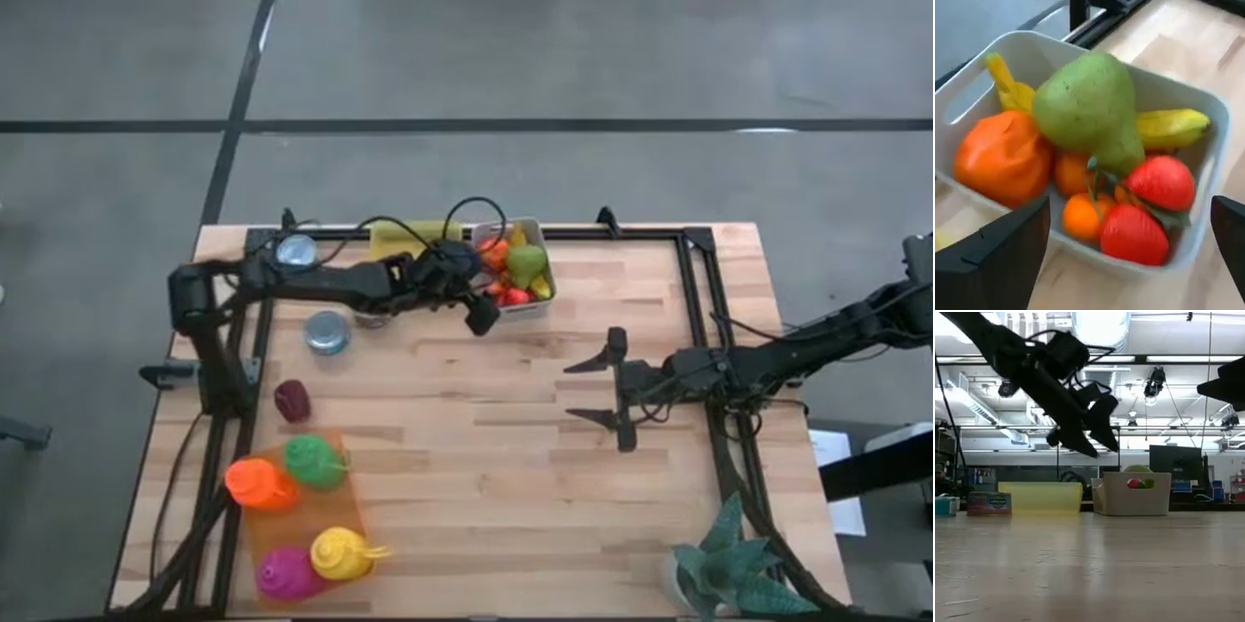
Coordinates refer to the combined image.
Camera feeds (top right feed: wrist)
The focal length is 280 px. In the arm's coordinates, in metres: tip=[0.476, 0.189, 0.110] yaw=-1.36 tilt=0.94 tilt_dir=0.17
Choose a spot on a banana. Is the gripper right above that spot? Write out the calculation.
Banana: at (1174, 127)
Spot straight below the gripper: (1120, 250)
Gap right in the image: about 0.043 m
Gap up in the image: about 0.091 m
Image right, in the arm's axes = (cos(yaw), sin(yaw)) = (cos(-1.36), sin(-1.36)) = (0.209, -0.978)
Image up, in the arm's axes = (-sin(yaw), cos(yaw)) = (0.978, 0.209)
Move = gap right * image right + gap up * image up = 0.043 * (0.209, -0.978) + 0.091 * (0.978, 0.209) = (0.098, -0.023) m
Goal = tip + move = (0.476, 0.189) + (0.098, -0.023) = (0.574, 0.166) m
Length of the move = sqrt(0.098^2 + (-0.023)^2) = 0.101 m
Lined up (within 0.02 m)? 0.101 >= 0.02, so no
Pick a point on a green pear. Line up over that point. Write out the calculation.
Green pear: at (1091, 102)
Spot straight below the gripper: (1120, 250)
Gap right in the image: about -0.019 m
Gap up in the image: about 0.081 m
Image right, in the arm's axes = (cos(yaw), sin(yaw)) = (cos(-1.36), sin(-1.36)) = (0.209, -0.978)
Image up, in the arm's axes = (-sin(yaw), cos(yaw)) = (0.978, 0.209)
Move = gap right * image right + gap up * image up = -0.019 * (0.209, -0.978) + 0.081 * (0.978, 0.209) = (0.075, 0.036) m
Goal = tip + move = (0.476, 0.189) + (0.075, 0.036) = (0.551, 0.225) m
Length of the move = sqrt(0.075^2 + 0.036^2) = 0.083 m
Lined up to begin with (within 0.02 m)? 0.083 >= 0.02, so no
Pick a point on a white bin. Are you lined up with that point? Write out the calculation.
White bin: at (1207, 112)
Spot straight below the gripper: (1120, 250)
Gap right in the image: about 0.069 m
Gap up in the image: about 0.101 m
Image right, in the arm's axes = (cos(yaw), sin(yaw)) = (cos(-1.36), sin(-1.36)) = (0.209, -0.978)
Image up, in the arm's axes = (-sin(yaw), cos(yaw)) = (0.978, 0.209)
Move = gap right * image right + gap up * image up = 0.069 * (0.209, -0.978) + 0.101 * (0.978, 0.209) = (0.113, -0.046) m
Goal = tip + move = (0.476, 0.189) + (0.113, -0.046) = (0.589, 0.143) m
Length of the move = sqrt(0.113^2 + (-0.046)^2) = 0.122 m
Lined up (within 0.02 m)? 0.122 >= 0.02, so no
